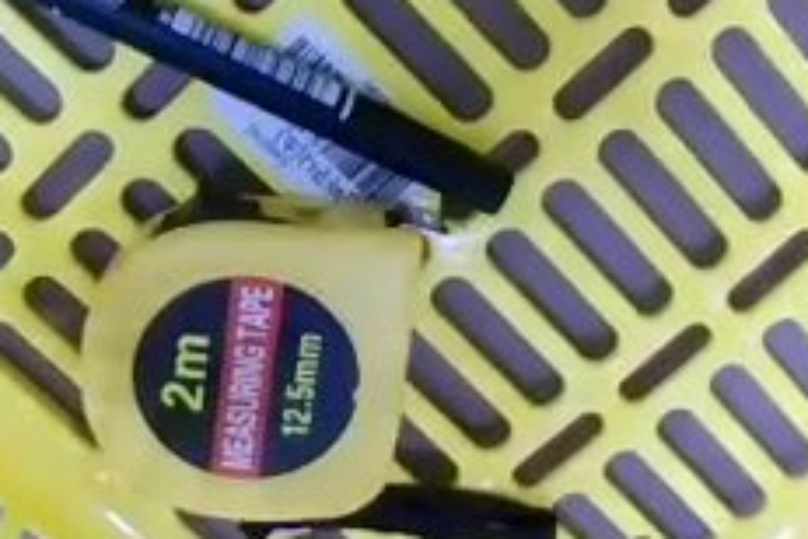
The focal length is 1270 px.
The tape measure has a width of 0.06 meters.
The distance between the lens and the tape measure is 0.21 meters.
